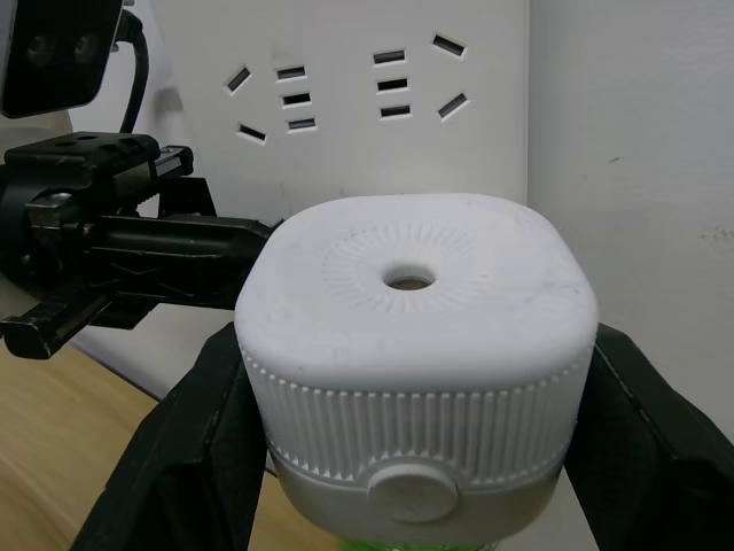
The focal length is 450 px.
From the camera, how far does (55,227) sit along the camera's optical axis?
0.11 m

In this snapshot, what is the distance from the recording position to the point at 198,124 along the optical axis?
0.11 m

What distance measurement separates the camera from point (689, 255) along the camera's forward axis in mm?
126

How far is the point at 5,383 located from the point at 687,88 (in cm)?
49.2

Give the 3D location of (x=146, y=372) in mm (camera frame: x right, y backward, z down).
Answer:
(-193, -388, 85)

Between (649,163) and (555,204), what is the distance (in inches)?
1.05

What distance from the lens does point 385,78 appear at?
0.337ft

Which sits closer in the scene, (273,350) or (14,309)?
(273,350)

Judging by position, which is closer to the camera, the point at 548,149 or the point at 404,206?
the point at 404,206

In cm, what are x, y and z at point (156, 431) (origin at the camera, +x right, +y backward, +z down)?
(-2.9, -6.1, 2.2)

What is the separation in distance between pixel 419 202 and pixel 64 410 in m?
0.38

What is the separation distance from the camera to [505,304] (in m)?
0.07

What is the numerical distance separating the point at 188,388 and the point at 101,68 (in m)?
0.11

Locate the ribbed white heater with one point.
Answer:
[415, 346]

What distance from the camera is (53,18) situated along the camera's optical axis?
10.7 centimetres

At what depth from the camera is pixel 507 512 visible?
0.234ft

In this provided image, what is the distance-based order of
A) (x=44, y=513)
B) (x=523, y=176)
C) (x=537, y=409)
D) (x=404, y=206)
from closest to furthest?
1. (x=537, y=409)
2. (x=404, y=206)
3. (x=523, y=176)
4. (x=44, y=513)

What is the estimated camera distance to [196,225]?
11.5 centimetres
